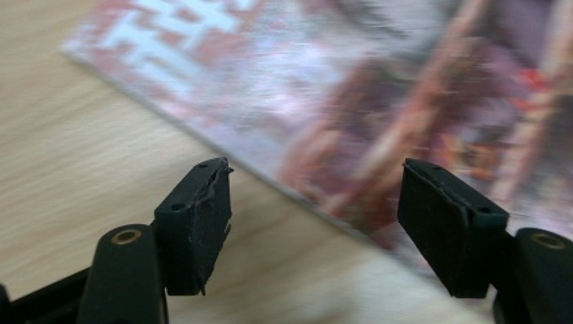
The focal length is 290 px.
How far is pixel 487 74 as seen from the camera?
0.422 ft

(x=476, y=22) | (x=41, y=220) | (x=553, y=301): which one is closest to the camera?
(x=553, y=301)

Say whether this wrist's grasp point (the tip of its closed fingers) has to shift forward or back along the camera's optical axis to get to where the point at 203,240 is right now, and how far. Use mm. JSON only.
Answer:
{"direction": "back", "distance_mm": 39}

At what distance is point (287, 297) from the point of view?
111 millimetres

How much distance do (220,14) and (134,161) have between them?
7.2cm

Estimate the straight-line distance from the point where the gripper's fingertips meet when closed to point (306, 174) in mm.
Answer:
6

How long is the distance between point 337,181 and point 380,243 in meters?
0.030

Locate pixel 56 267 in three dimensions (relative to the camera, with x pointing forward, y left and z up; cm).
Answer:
(10.8, 8.6, -4.0)

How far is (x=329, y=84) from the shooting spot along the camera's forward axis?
0.407ft

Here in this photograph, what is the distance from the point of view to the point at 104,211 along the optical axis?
0.368ft

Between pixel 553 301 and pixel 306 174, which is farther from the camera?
pixel 306 174

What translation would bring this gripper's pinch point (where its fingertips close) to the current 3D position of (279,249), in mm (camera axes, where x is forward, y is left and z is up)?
(1, 13, -27)

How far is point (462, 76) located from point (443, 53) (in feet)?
0.043

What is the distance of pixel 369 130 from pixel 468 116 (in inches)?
1.75

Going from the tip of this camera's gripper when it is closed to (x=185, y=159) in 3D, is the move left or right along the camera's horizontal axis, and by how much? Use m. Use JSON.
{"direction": "left", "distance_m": 0.050}

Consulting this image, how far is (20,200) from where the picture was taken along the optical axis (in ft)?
0.364

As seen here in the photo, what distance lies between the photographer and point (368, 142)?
0.121 meters

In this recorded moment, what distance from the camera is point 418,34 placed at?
130 mm

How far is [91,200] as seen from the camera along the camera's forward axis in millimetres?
112

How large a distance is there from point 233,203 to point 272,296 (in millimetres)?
38

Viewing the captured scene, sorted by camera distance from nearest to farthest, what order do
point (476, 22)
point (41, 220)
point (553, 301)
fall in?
point (553, 301) → point (41, 220) → point (476, 22)

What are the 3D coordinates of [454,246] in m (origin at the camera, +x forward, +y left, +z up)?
(0.070, -0.041, -0.020)

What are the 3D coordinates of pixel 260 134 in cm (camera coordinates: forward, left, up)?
(11.9, 1.0, 1.1)

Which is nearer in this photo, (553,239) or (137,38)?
(553,239)

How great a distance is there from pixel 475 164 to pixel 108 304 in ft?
0.440

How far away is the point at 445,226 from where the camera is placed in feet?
0.240
